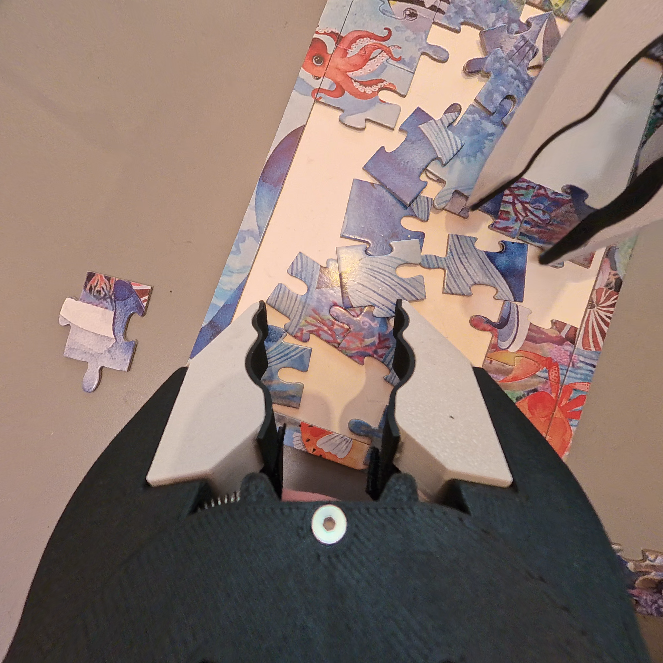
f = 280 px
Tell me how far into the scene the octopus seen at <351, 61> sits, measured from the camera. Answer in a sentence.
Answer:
The camera is separated from the octopus seen at <351, 61> by 15.8 cm.
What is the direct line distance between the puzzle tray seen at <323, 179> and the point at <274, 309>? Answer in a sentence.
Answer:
The puzzle tray seen at <323, 179> and the point at <274, 309> sit about 7.8 cm from each other.
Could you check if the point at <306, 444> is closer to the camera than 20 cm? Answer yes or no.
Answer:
Yes
